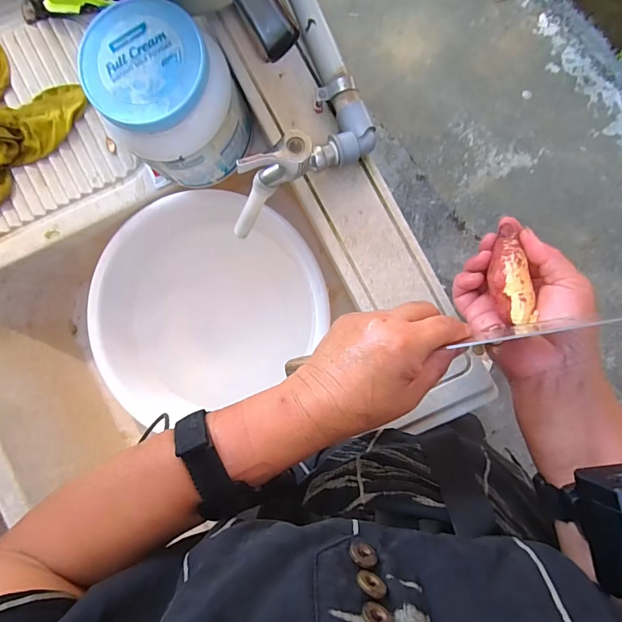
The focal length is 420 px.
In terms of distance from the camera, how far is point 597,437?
0.906 feet

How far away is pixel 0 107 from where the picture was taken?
534 mm

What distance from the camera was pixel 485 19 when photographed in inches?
49.89

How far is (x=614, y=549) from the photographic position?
233 millimetres

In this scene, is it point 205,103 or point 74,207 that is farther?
point 74,207

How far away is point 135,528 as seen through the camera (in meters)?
0.235

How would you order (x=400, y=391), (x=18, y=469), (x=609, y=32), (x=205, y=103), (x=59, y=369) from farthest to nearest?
(x=609, y=32) → (x=59, y=369) → (x=18, y=469) → (x=205, y=103) → (x=400, y=391)

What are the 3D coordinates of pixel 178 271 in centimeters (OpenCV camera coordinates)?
(-21.4, -6.3, 66.8)

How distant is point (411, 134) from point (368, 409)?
1211 mm

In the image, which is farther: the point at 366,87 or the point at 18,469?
the point at 366,87

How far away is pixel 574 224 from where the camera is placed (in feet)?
4.080

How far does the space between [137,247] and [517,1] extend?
4.375 feet

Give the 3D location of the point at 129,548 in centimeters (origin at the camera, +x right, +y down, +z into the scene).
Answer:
(-10.6, 13.8, 23.3)

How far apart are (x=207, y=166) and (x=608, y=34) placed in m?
1.284

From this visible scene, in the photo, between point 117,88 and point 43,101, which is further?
point 43,101

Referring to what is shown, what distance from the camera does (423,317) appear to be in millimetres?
277

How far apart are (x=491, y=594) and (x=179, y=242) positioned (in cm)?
59.2

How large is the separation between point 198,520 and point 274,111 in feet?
1.251

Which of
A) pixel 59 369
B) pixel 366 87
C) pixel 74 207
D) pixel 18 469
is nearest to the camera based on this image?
pixel 18 469

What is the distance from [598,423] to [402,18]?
140.5cm

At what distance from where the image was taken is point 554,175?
124.8cm

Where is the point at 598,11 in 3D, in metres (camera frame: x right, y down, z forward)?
(0.761, -0.797, 1.188)

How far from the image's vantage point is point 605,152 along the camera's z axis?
1229mm
